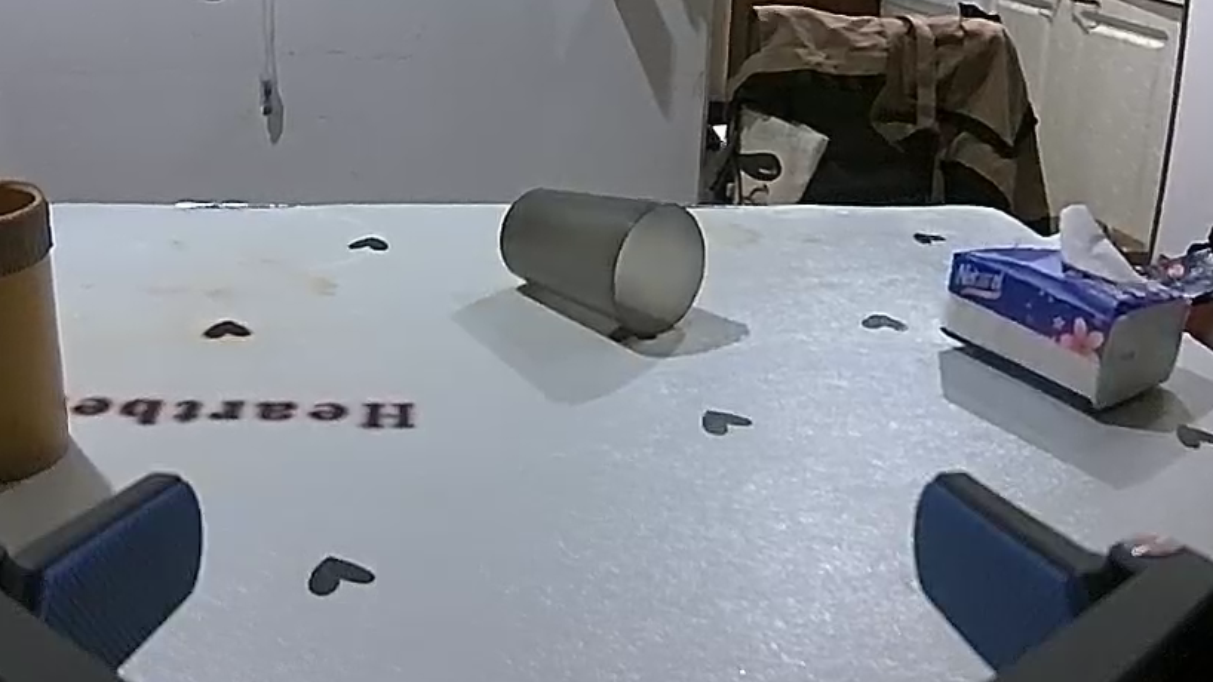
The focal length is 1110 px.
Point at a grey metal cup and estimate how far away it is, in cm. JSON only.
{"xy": [629, 260], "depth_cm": 60.3}
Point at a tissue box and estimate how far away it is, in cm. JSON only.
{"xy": [1081, 334], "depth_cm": 52.4}
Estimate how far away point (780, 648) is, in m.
0.358
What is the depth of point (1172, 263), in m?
1.813
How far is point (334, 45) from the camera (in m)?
1.390
